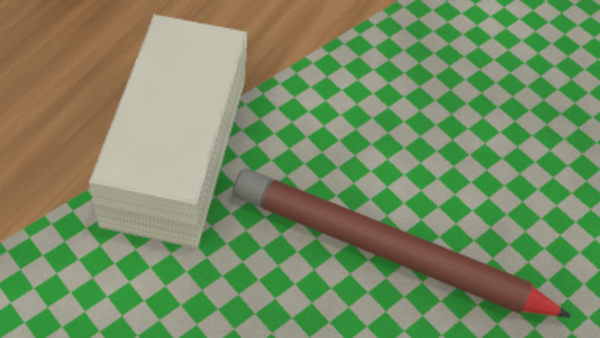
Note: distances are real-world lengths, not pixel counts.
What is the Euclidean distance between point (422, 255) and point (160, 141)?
approx. 3.7 inches
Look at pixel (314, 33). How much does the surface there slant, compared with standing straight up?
approx. 90 degrees
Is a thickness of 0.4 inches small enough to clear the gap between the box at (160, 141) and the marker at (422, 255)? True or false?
false
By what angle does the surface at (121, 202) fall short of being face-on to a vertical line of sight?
approx. 90 degrees
